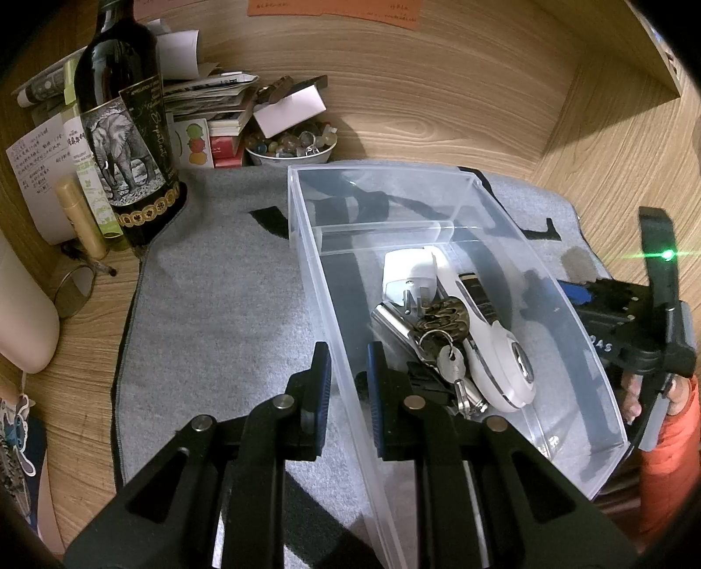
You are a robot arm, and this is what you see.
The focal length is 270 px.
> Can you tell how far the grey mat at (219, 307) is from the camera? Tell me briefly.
Looks like 18.1 cm.
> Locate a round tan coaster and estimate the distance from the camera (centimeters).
I don't see a round tan coaster.
